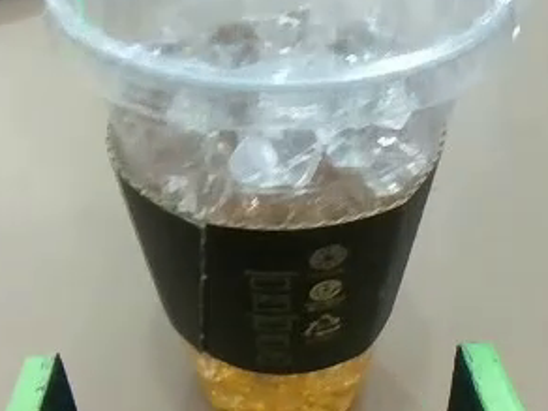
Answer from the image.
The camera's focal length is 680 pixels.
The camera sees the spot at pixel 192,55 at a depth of 101 millimetres.
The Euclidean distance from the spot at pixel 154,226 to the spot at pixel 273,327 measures 36 millimetres.
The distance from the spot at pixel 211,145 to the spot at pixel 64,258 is 169 millimetres.
